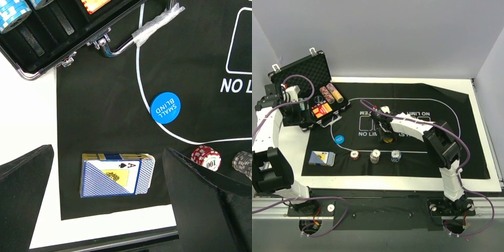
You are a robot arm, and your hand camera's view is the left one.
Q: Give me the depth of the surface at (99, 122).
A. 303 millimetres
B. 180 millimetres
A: A.
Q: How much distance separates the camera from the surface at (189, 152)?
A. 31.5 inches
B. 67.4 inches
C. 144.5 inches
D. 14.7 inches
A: D.
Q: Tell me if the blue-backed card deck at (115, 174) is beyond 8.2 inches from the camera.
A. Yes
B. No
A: A.
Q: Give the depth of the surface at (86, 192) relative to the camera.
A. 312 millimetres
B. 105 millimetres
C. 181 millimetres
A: A.
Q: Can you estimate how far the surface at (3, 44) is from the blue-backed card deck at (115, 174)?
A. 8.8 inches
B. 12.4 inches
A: A.
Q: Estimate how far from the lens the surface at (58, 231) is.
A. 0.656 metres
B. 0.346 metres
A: B.
